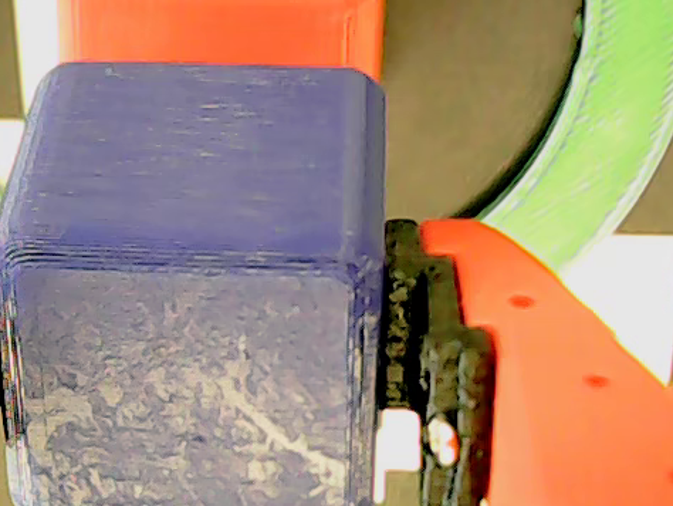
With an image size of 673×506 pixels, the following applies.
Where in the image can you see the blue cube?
(190, 303)

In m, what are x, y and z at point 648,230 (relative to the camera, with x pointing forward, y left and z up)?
(0.075, -0.026, 0.002)

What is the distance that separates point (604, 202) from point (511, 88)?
12mm

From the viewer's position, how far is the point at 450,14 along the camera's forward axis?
0.231ft

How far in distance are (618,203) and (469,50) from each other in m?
0.017

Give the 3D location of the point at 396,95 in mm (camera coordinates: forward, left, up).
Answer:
(73, -5, 12)

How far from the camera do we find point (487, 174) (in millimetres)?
75

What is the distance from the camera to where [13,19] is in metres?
0.073

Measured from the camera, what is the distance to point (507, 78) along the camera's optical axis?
0.236 feet

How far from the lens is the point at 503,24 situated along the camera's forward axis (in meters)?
0.070

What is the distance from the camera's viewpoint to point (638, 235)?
0.248ft

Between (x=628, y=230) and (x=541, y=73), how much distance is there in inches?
0.60

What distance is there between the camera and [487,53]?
0.071 m

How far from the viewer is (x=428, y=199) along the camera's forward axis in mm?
76
